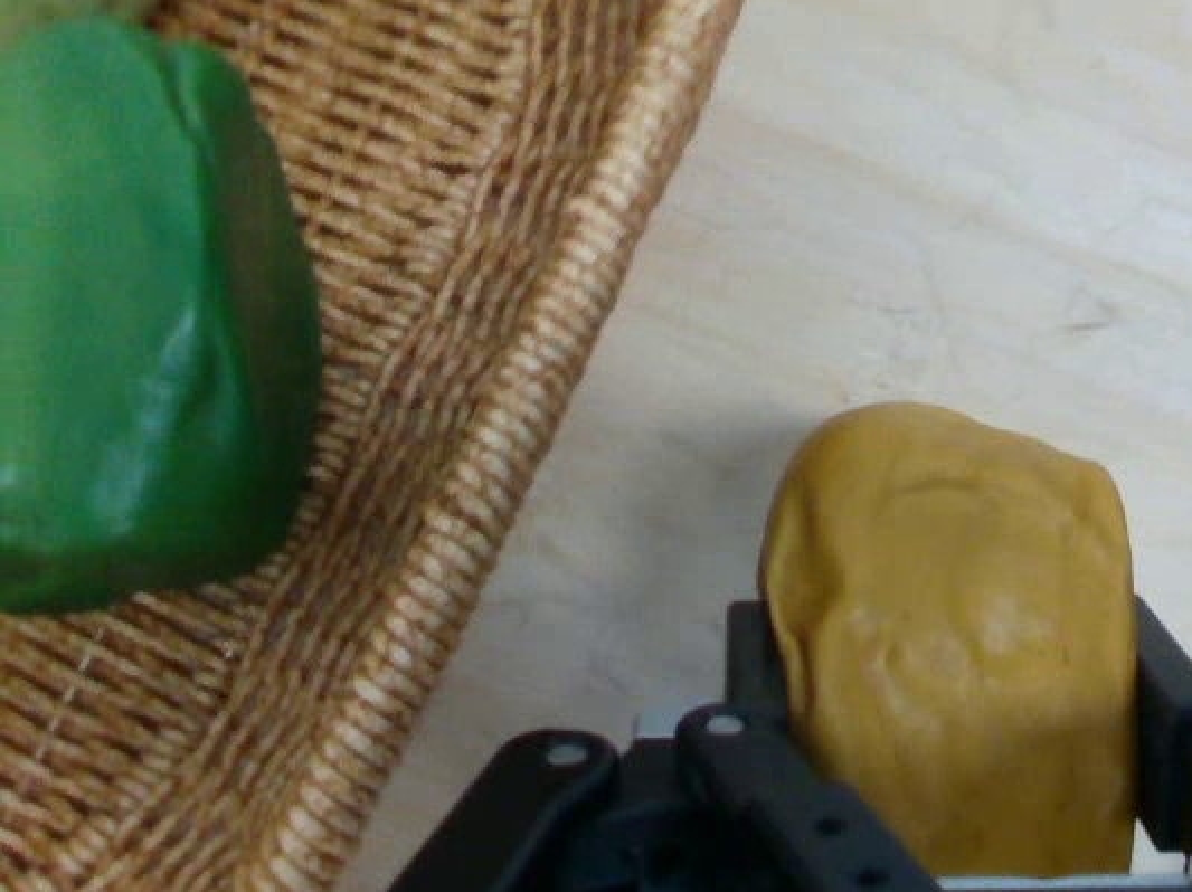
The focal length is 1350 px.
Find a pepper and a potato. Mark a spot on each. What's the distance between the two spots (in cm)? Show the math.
Pepper: pixel (137, 318), depth ≈ 18.2 cm
Potato: pixel (949, 629), depth ≈ 16.0 cm
Gap across the image ≈ 11.2 cm
Depth gap = 18.2 − 16.0 = 2.2 cm
Total distance = √(gap across the image² + depth gap²) = √(11.2² + 2.2²) = 11.4 cm
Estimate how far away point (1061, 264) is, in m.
0.26
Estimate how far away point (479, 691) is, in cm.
24.0
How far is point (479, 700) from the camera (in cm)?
23.9
